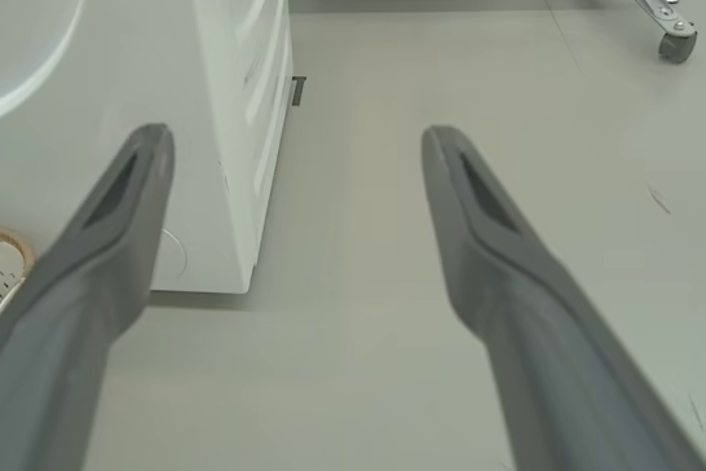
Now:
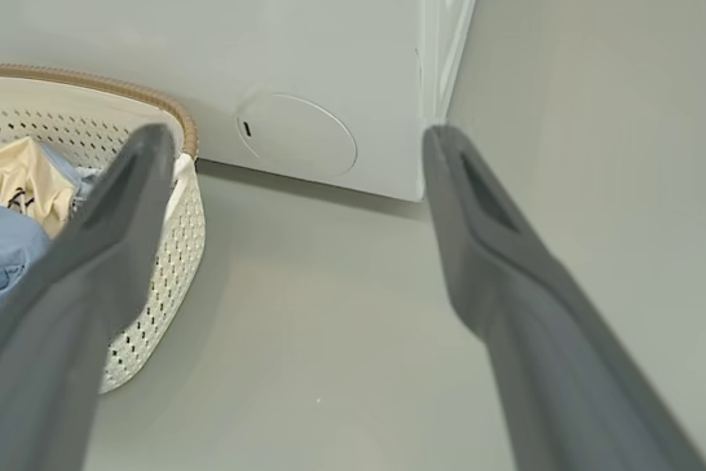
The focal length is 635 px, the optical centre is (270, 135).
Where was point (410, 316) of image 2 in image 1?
[252, 397]
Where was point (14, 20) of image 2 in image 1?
out of view
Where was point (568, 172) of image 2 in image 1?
[373, 249]
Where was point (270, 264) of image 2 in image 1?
[122, 373]
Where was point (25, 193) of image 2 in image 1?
out of view
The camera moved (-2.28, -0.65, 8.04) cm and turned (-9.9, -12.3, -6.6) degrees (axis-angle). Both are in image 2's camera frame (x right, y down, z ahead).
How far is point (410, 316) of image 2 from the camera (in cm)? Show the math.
In image 1: (252, 397)
Lens distortion: small
With the camera's turn undone = (252, 397) rotated by (9.9, 12.3, 6.6) degrees = (364, 282)
Shift in x = 364 - 410 = -46 px
Pixels from centre = 364 - 270 = 94 px
Depth = (focal length * move right - pixels from centre * move ahead) / shift = (635 * (-2.28) - 94 * 8.04) / (-46) = (-1447.8 - 755.76) / (-46) = -2203.56 / (-46) = 47.9 cm
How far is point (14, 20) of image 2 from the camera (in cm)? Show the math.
In image 1: out of view, so can't triangulate
Depth ≈ 53.4 cm
